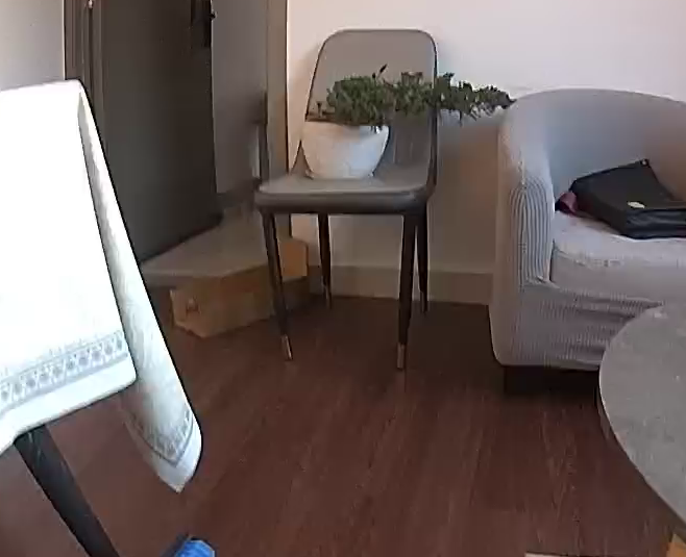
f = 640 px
Q1. How far is point (629, 302) from where the picture was taken?
[a] 8.3ft
[b] 3.8ft
[c] 1.8ft
[d] 17.8ft
A1. b

Q2. Estimate depth: point (684, 241).
[a] 1.9ft
[b] 9.0ft
[c] 4.2ft
[d] 0.9ft
A2. c

Q3. What is the distance between the camera and point (227, 400)?
[a] 8.5ft
[b] 4.7ft
A3. b

Q4. Depth of point (63, 46) from the viewer?
[a] 10.9ft
[b] 6.8ft
A4. b

Q5. Under 0.9ft from the camera, point (124, 410)?
[a] Yes
[b] No
A5. b

Q6. Nearer to camera: point (485, 35), or point (220, 466)?
[a] point (220, 466)
[b] point (485, 35)
A6. a

Q7. Could you tell me how far apart point (124, 410) and point (485, 35) really are?
[a] 1.8ft
[b] 4.8ft
[c] 2.9ft
[d] 1.1ft
A7. b

